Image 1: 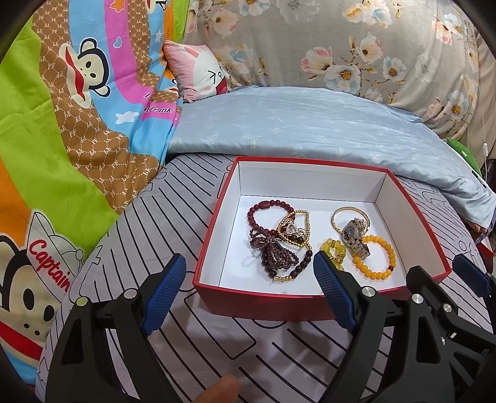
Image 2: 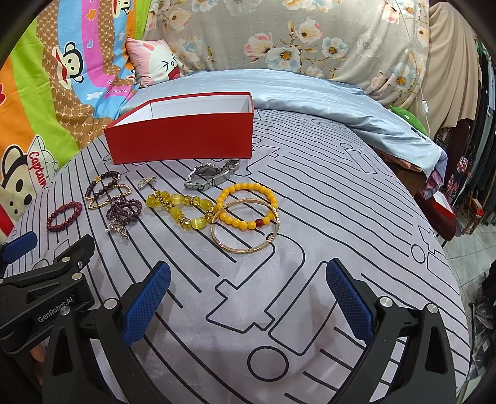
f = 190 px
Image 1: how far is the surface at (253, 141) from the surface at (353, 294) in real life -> 34.0 centimeters
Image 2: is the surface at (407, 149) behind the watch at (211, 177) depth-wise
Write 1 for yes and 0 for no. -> 1
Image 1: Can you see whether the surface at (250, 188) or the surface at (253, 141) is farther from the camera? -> the surface at (253, 141)
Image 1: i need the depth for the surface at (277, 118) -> 49.0 centimeters
